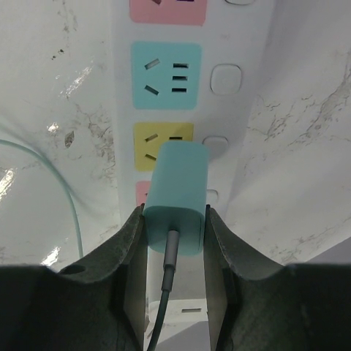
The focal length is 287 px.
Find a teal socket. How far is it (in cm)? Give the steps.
Location: (165, 75)
Endpoints: (132, 75), (199, 75)
Size in the image = 199 - 132 = 67 px
Physical size ≈ 3.4 cm
Distance from the camera = focal length · physical size / size in the image = 287 · 3.4 / 67 = 14.6 cm
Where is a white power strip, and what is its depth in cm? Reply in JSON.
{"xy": [240, 109], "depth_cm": 16.0}
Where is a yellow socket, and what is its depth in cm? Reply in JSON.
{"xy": [156, 134], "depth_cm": 16.4}
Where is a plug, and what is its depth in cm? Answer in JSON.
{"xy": [177, 193], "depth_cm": 13.3}
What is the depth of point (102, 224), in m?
0.246
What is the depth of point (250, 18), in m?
0.134
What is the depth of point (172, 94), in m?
0.150
